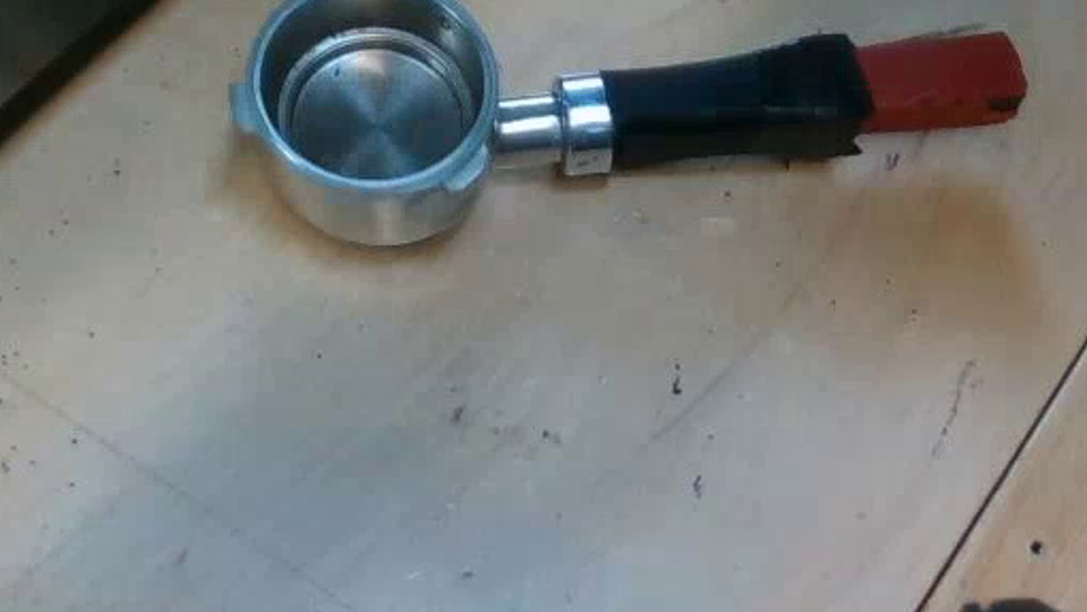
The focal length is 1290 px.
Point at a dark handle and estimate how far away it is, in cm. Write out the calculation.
Pixel: (800, 99)
Endpoints: (807, 39), (825, 159)
Apparent size = sqrt((825 - 807)**2 + (159 - 39)**2) = 121 px
True size ~ 3.3 cm
Depth = focal length * true size / apparent size = 1290 * 3.3 / 121 = 35.2 cm
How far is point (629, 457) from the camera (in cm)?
32.5
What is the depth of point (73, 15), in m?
0.31
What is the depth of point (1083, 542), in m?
0.34
